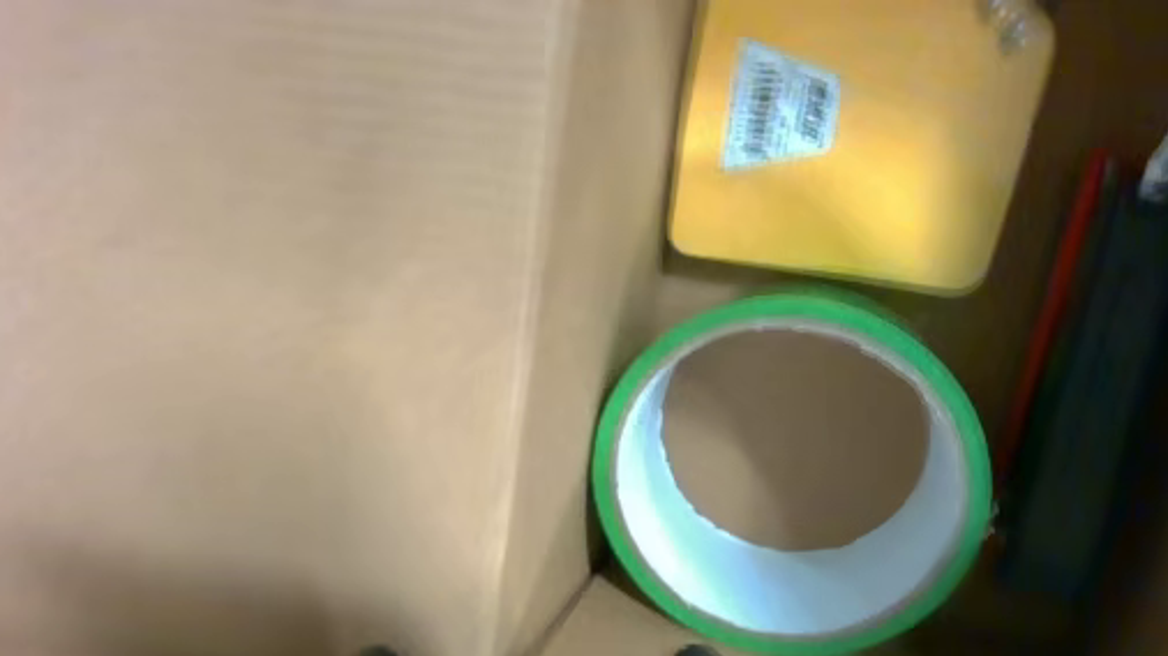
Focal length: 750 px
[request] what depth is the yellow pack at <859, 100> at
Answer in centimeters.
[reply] 18.6 cm
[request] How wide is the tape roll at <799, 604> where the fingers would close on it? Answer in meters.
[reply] 0.091 m
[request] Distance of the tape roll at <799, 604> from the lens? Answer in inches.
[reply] 7.8 in
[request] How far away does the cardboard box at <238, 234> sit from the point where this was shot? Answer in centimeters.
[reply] 14.9 cm
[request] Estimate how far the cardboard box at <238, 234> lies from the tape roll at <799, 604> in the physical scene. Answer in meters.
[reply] 0.163 m
